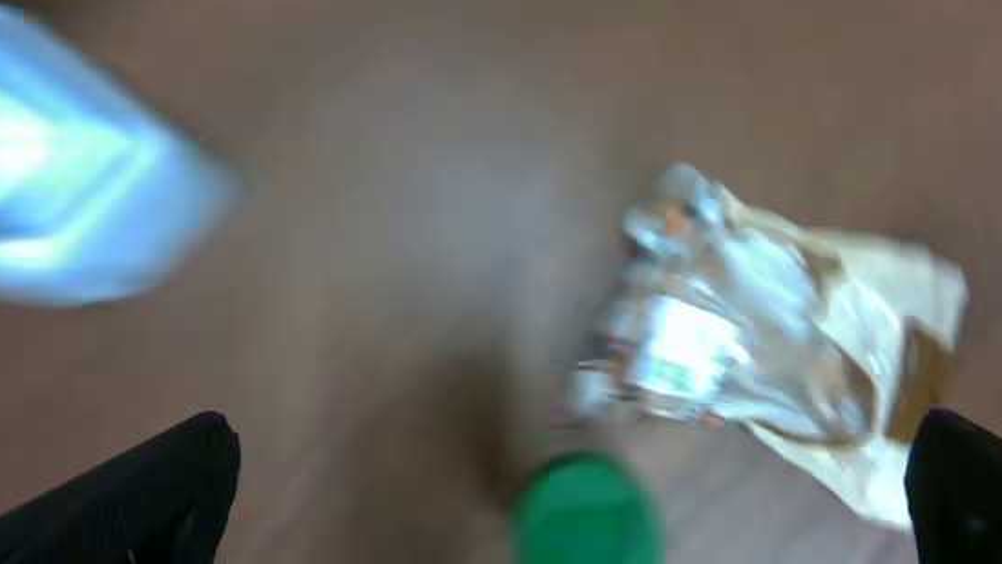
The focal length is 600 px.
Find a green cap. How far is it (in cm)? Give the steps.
Location: (588, 524)
Opposite edges: (517, 508), (652, 508)
Span in pixels = 652 - 517 = 135 px
Actual span ≈ 5.9 cm
Distance from the camera = focal length × actual span / span in pixels = 600 × 5.9 / 135 = 26.2 cm
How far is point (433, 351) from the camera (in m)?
0.337
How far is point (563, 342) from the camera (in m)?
0.346
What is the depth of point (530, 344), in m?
0.343
